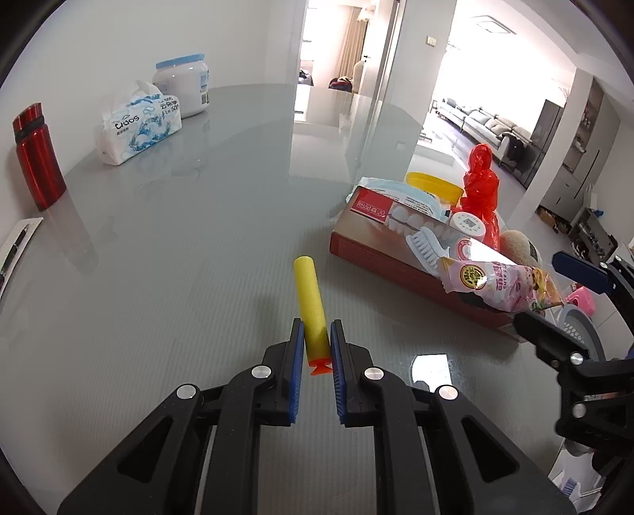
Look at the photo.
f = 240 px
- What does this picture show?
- A black two-jawed gripper reaches toward a yellow stick-like object on a shiny grey table, with a box of assorted items, a tissue pack and a red bottle further back and a living area beyond.
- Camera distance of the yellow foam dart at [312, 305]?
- About 12.9 cm
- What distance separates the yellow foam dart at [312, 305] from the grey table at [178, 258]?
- About 12.7 cm
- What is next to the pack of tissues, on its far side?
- A whitish tub with a blue lid is next to the tissue pack.
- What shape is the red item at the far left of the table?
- It is roughly cylindrical, like a bottle.
